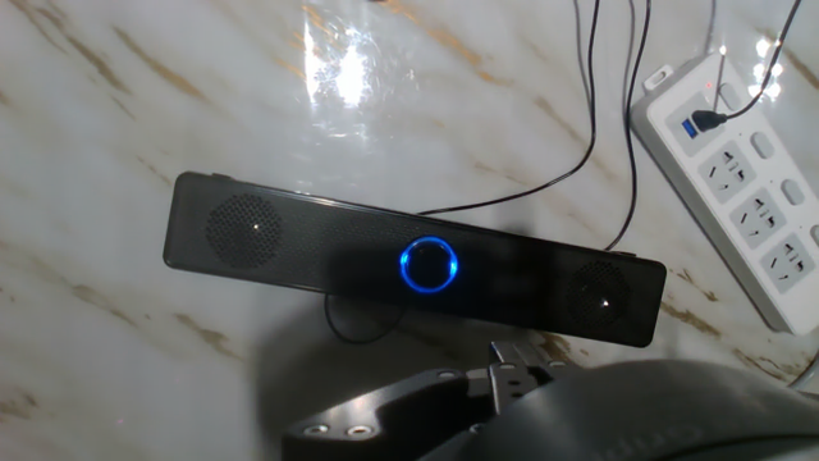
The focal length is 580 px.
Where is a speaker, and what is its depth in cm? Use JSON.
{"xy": [254, 232], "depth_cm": 34.9}
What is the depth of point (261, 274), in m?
0.352
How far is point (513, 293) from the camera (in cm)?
37.4
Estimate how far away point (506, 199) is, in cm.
42.2
